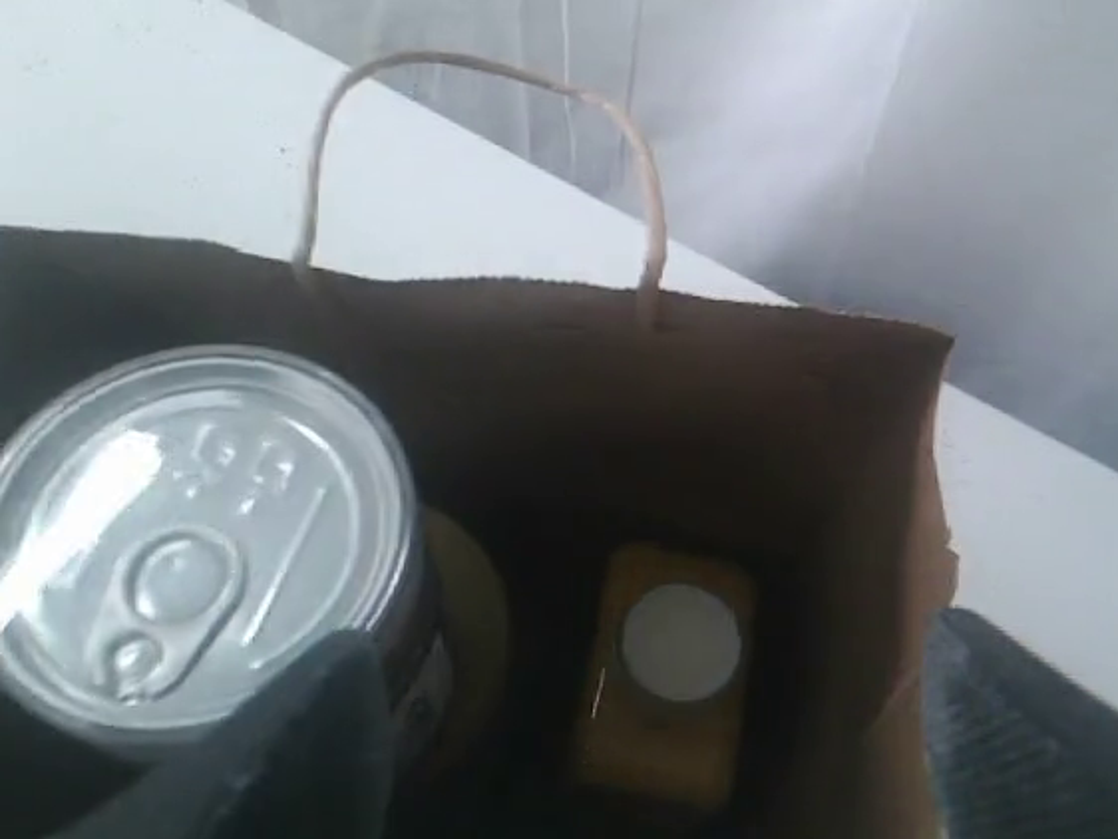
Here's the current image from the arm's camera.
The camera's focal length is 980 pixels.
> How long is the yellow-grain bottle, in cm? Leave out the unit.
7.4
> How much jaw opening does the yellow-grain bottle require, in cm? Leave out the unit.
4.8
